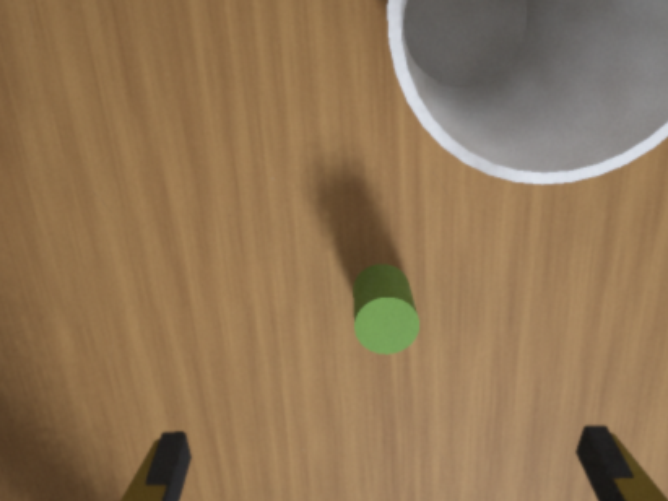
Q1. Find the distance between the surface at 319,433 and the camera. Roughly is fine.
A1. It's about 312 mm away.

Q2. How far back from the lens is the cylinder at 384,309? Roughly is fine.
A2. It's roughly 238 mm from the lens.

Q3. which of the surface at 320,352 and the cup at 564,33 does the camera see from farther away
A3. I'd go with the surface at 320,352.

